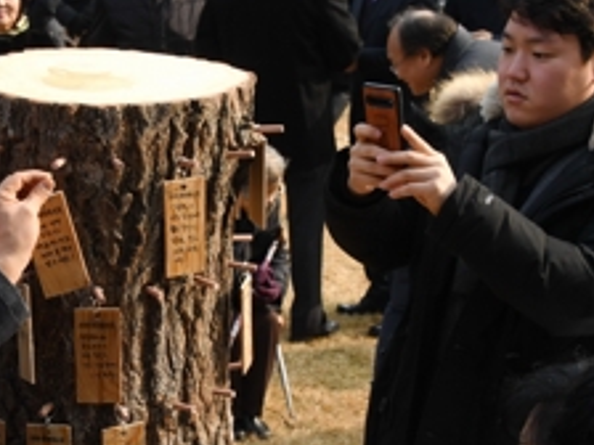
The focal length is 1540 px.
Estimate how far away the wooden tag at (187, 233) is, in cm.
281.1
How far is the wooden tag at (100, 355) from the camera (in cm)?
285.5
